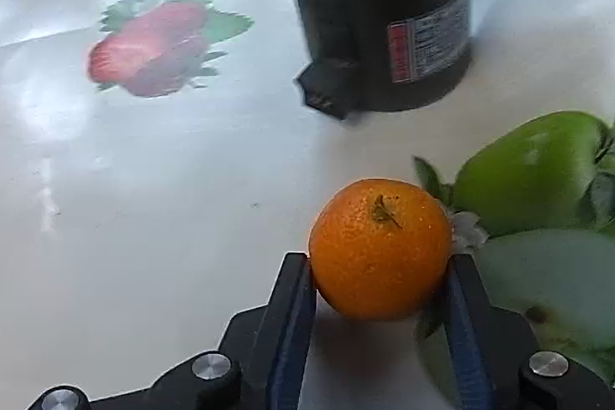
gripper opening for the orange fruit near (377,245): 3 cm.
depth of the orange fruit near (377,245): 11 cm.
